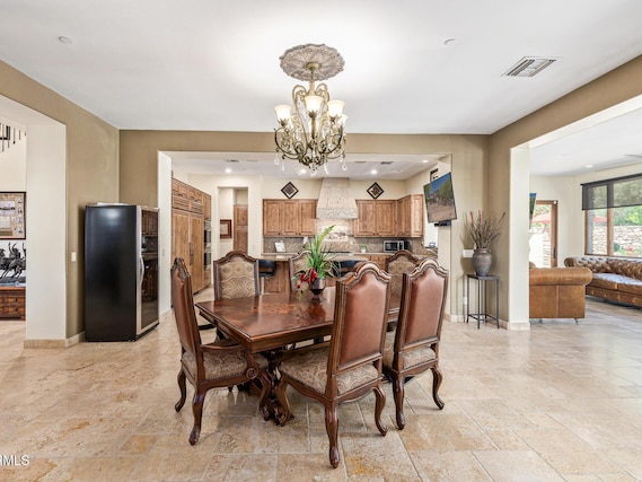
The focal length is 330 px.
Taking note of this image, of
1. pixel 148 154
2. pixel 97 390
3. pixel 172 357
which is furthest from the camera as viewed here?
pixel 148 154

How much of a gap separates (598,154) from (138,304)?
789 centimetres

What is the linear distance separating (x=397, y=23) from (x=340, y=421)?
286cm

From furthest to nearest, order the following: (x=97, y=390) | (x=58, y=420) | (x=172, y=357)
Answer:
(x=172, y=357) > (x=97, y=390) > (x=58, y=420)

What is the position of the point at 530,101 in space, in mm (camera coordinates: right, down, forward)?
(2384, -1595, 3829)

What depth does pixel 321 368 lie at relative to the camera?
2.01 metres

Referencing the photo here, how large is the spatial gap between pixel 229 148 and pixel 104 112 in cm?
159

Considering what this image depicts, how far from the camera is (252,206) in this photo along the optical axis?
26.5 ft

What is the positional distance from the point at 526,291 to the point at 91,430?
5145 millimetres

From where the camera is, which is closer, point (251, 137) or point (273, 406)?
point (273, 406)

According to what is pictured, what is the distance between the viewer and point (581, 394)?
279 cm

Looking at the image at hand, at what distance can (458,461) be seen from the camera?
6.37 feet

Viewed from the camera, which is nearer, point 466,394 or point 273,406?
point 273,406

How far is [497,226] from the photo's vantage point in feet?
16.0

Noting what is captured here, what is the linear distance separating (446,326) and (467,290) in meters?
0.69

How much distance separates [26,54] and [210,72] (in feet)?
4.94

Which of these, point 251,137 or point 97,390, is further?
point 251,137

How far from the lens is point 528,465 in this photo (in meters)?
1.91

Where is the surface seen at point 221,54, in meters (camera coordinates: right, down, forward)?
(-0.84, -1.57, 2.74)

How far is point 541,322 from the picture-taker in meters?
5.15

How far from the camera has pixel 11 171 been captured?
5229 millimetres

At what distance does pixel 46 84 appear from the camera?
325 cm

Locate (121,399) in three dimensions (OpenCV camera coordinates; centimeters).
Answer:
(-161, 127, 259)
